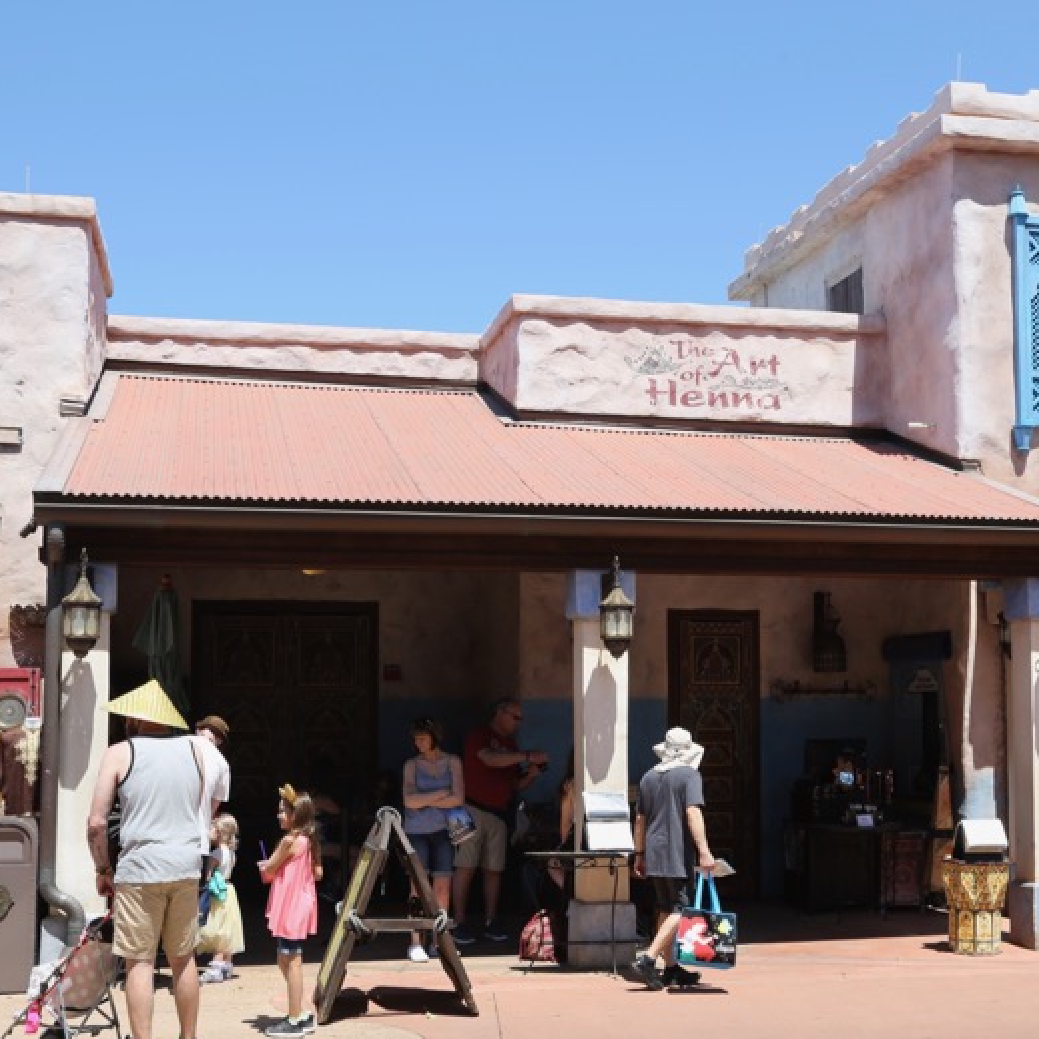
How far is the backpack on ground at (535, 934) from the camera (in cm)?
1093.8
